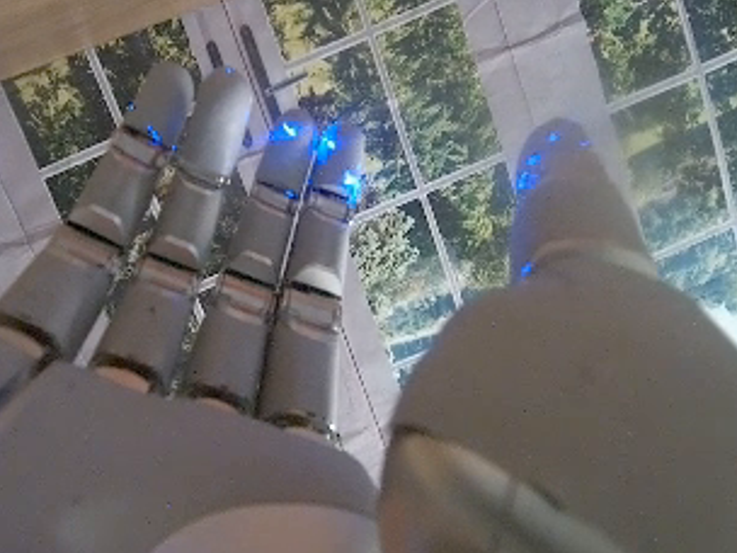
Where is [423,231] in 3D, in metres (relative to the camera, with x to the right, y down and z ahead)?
(0.068, -0.056, 0.739)

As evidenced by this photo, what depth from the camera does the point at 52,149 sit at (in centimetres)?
62.8

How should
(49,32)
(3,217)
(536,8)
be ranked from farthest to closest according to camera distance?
(536,8)
(3,217)
(49,32)

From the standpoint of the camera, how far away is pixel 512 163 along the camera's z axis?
0.745 meters

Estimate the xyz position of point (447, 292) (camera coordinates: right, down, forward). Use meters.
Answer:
(0.102, 0.019, 0.758)

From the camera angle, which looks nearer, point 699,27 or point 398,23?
point 398,23

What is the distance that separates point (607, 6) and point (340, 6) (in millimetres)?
345

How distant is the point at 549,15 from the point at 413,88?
7.59 inches

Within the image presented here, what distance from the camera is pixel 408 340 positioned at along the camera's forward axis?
758 mm

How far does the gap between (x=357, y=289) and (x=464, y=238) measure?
0.513 ft

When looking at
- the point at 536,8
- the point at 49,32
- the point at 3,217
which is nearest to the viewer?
the point at 49,32

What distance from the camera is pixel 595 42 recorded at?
744 millimetres

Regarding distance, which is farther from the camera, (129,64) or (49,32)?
(129,64)

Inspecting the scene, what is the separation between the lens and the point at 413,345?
29.94 inches

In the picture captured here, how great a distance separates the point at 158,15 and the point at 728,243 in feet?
2.621

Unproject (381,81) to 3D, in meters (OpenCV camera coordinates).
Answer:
(0.013, -0.230, 0.698)

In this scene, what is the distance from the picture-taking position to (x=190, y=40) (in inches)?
25.22

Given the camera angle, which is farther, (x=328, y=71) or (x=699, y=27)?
(x=699, y=27)

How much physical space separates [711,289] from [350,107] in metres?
0.556

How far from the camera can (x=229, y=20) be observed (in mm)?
646

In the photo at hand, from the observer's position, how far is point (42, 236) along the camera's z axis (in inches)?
25.34

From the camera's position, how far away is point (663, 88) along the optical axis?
770 mm

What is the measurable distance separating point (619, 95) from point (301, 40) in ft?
1.384
